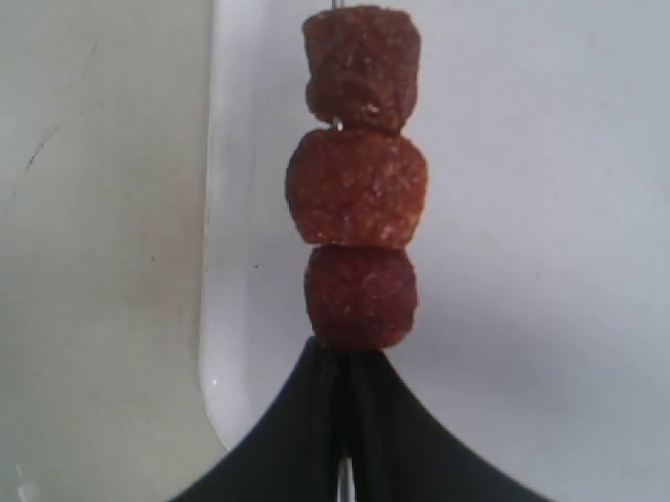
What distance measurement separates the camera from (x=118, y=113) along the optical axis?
26.0 centimetres

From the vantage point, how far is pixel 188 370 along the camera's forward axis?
24.3cm

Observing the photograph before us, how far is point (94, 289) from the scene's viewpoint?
299 mm

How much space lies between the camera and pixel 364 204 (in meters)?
0.094

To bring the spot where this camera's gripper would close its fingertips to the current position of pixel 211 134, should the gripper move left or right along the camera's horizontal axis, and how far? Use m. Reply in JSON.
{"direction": "left", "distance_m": 0.049}

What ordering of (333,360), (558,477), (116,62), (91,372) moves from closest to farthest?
(333,360)
(558,477)
(116,62)
(91,372)

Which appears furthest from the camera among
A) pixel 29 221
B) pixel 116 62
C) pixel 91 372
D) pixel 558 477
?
pixel 29 221

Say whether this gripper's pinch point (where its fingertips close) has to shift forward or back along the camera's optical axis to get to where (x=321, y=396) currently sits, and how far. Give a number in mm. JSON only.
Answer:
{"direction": "back", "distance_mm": 31}

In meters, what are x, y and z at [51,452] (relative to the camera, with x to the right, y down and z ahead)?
(-0.203, 0.160, 0.375)

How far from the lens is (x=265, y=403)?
0.206 meters

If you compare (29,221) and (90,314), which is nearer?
(90,314)

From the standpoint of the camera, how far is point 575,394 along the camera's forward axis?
4.99 inches

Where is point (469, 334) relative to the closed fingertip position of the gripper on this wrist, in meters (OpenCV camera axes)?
(0.036, -0.005, 0.023)

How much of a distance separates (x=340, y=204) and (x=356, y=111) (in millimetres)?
17

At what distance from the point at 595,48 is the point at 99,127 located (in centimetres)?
24.1

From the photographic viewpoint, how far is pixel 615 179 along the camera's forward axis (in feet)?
0.380

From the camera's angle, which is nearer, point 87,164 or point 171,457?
point 171,457

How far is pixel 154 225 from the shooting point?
9.82 inches

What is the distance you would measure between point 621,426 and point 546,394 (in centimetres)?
1.7

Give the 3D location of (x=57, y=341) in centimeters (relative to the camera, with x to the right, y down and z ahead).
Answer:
(-18.3, 7.3, 34.4)

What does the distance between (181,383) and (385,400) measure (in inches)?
7.36

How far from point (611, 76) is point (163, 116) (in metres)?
0.183

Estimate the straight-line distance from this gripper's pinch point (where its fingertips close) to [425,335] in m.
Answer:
0.042

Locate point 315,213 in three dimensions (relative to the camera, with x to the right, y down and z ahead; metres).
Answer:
(-0.003, -0.003, 0.097)

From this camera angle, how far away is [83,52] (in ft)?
0.908

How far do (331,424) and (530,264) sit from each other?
69 mm

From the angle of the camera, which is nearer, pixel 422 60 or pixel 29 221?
pixel 422 60
